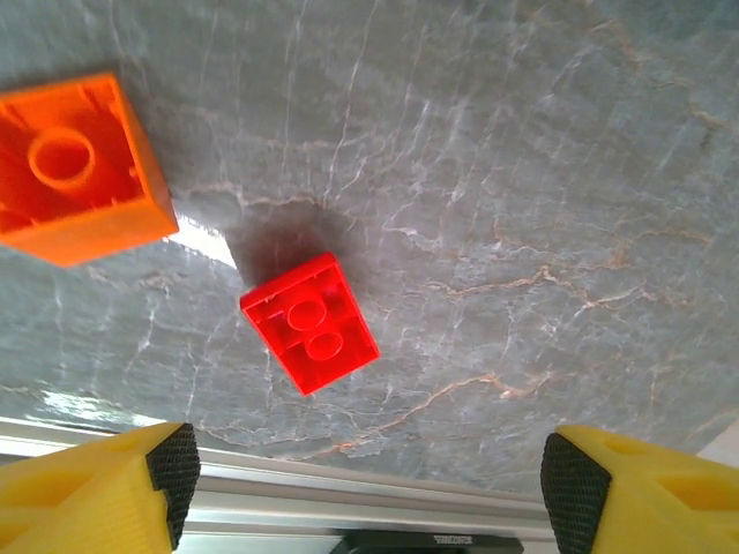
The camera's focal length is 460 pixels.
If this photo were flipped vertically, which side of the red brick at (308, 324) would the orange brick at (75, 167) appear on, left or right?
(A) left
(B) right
A
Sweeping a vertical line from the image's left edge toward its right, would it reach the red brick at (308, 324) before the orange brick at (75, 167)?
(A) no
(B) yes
A
